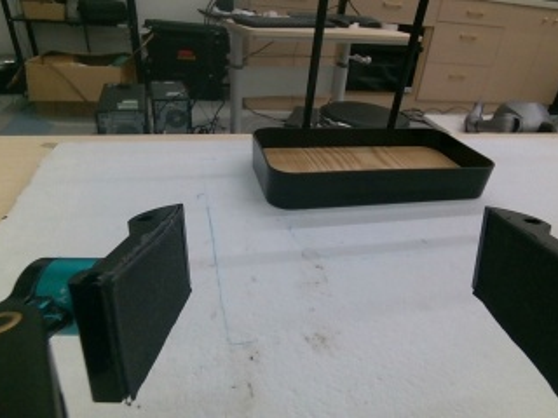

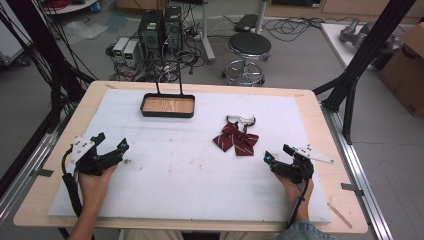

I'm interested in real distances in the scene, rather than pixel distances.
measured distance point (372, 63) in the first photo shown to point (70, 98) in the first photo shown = 190.0 cm.
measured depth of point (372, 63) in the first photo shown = 256.0 cm.
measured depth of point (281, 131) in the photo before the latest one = 35.4 cm.
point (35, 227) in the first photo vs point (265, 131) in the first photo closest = Point (35, 227) in the first photo.
